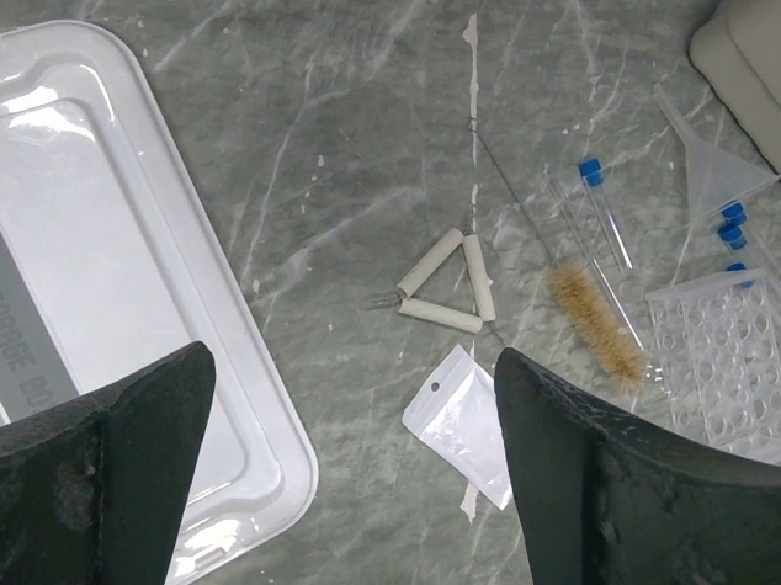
<question>In a mirror-image copy of this photo, is the white packet @ 450,418 to the left or right of the lid @ 8,122?
[A] left [B] right</question>
<answer>A</answer>
<question>With a barrier placed midway between the white packet @ 450,418 and the lid @ 8,122, which side of it in the image, left or right, would the arm reach to grab the white packet @ 450,418?
[A] left [B] right</question>
<answer>B</answer>
